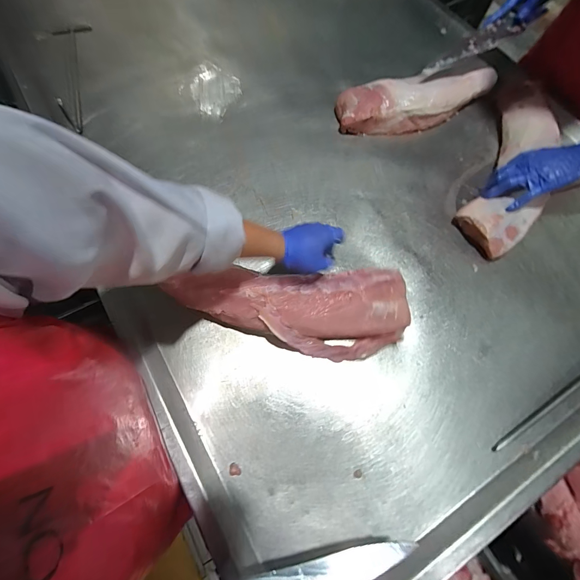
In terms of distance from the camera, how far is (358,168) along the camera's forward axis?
0.737 m

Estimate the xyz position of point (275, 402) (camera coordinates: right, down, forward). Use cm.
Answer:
(-2.6, 19.4, 54.7)

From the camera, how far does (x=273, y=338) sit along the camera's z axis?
1.916 feet

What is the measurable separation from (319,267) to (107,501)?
0.408 metres

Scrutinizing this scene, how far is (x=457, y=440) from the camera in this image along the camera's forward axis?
0.528 meters

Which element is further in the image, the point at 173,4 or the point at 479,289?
the point at 173,4

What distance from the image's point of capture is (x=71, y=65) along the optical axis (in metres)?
0.851

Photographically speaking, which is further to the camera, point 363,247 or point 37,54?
point 37,54

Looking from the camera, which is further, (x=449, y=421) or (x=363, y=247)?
(x=363, y=247)

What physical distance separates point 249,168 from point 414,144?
40.2 centimetres

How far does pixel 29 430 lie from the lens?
0.234 m

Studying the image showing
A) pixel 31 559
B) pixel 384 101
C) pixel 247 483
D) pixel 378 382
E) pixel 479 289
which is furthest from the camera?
pixel 384 101

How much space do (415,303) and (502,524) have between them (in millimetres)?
356

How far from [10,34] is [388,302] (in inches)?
48.41

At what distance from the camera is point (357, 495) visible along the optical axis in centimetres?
50.0

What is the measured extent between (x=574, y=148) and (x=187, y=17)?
0.985m

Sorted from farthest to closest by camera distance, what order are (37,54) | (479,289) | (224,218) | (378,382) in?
(37,54) → (479,289) → (378,382) → (224,218)

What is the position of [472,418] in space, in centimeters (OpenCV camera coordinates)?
(31.1, 21.9, 54.0)

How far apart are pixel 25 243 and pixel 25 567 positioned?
21.9 centimetres

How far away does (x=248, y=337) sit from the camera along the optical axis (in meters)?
0.584

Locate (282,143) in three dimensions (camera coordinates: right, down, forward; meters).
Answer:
(-0.017, -0.348, 0.752)

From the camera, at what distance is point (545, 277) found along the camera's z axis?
25.15 inches

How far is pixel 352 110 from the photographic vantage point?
0.729m
